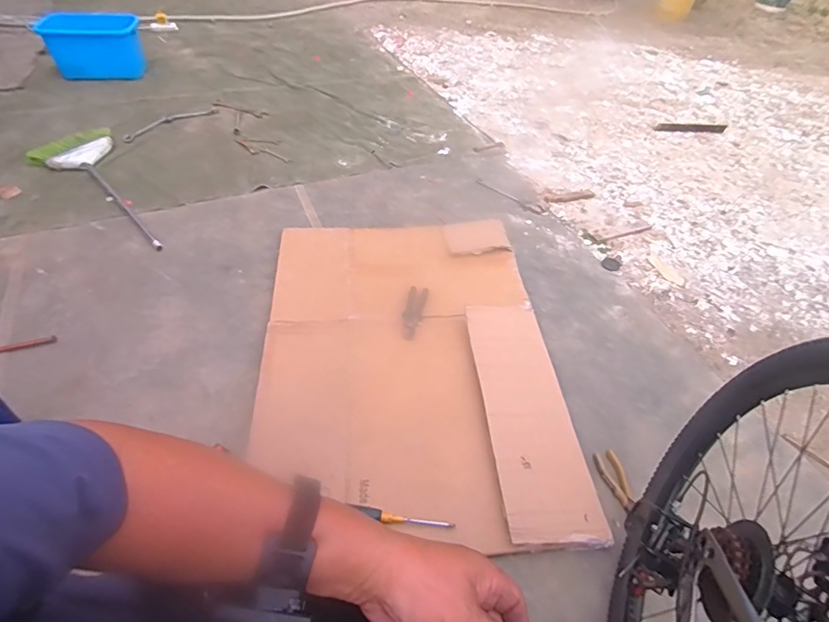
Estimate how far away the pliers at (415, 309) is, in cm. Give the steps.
Edge pixels: (418, 289), (406, 339)
Real span parallel to the image plane: about 14.2 cm
Span in pixels = sqrt((418 - 406)^2 + (339 - 289)^2) = 51 px
Focal length: about 450 px
Distance from the camera = focal length * real span / span in pixels = 450 * 14.2 / 51 = 125.3 cm
